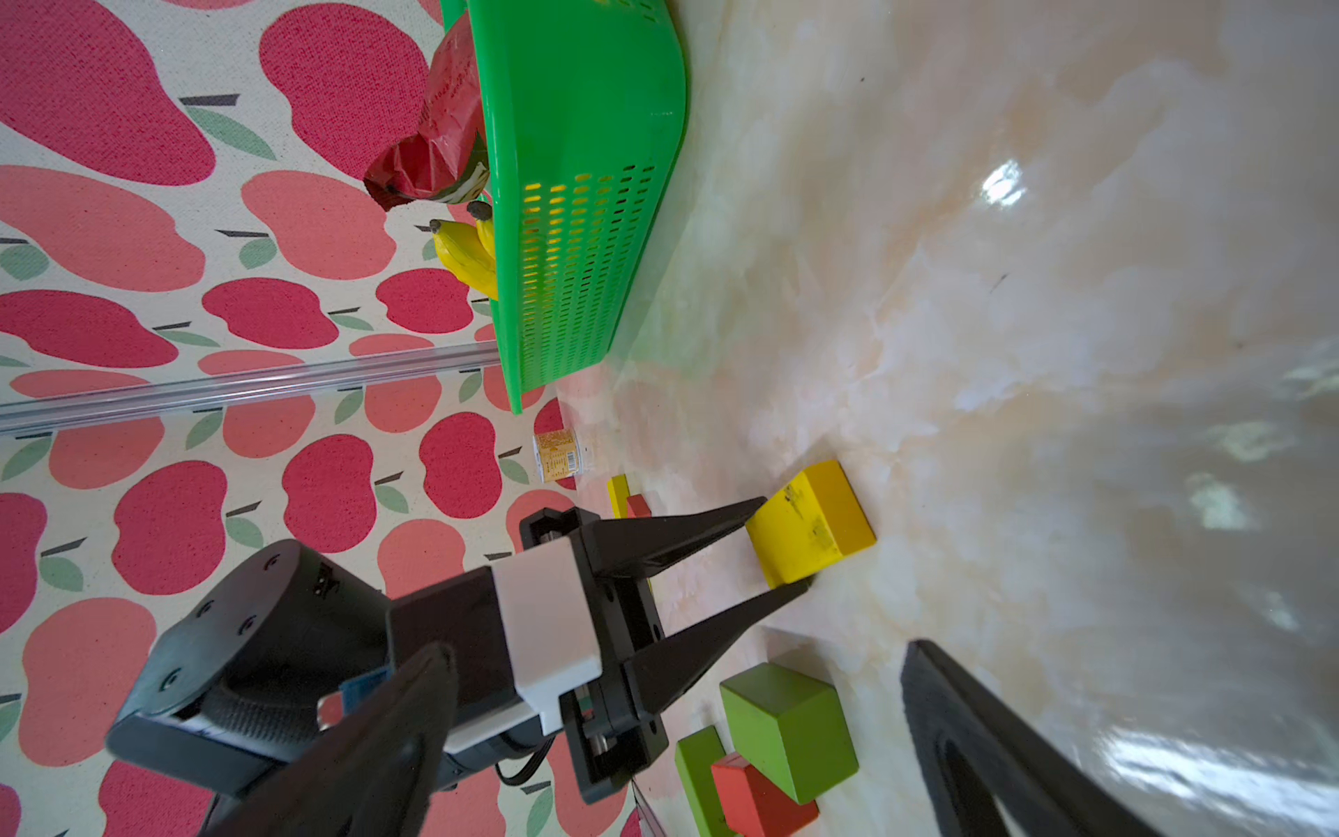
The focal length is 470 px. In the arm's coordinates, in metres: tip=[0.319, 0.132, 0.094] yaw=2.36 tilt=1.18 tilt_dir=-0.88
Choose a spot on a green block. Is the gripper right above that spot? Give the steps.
Green block: pixel (783, 710)
Where the gripper would land: (976, 557)
Gap right in the picture ~ -0.042 m
Gap up in the picture ~ -0.094 m
Picture right, in the arm's axes = (cos(yaw), sin(yaw)) = (cos(2.36), sin(2.36)) = (-0.710, 0.704)
Picture up, in the arm's axes = (-sin(yaw), cos(yaw)) = (-0.704, -0.710)
Move = gap right * picture right + gap up * picture up = -0.042 * (-0.710, 0.704) + (-0.094) * (-0.704, -0.710) = (0.096, 0.037) m
New position = tip + move = (0.319, 0.132) + (0.096, 0.037) = (0.415, 0.169) m
Length of the move = sqrt(0.096**2 + 0.037**2) = 0.103 m
Lined up (within 0.02 m)? 0.103 >= 0.02, so no
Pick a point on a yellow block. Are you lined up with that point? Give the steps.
Yellow block: pixel (806, 527)
Where the gripper would land: (976, 557)
Gap right in the picture ~ -0.052 m
Gap up in the picture ~ -0.021 m, after correcting for the viewing angle (in raw pixels, the point is above the landing spot)
Picture right, in the arm's axes = (cos(yaw), sin(yaw)) = (cos(2.36), sin(2.36)) = (-0.710, 0.704)
Picture up, in the arm's axes = (-sin(yaw), cos(yaw)) = (-0.704, -0.710)
Move = gap right * picture right + gap up * picture up = -0.052 * (-0.710, 0.704) + (-0.021) * (-0.704, -0.710) = (0.052, -0.022) m
New position = tip + move = (0.319, 0.132) + (0.052, -0.022) = (0.371, 0.110) m
Length of the move = sqrt(0.052**2 + (-0.022)**2) = 0.056 m
Lined up (within 0.02 m)? 0.056 >= 0.02, so no
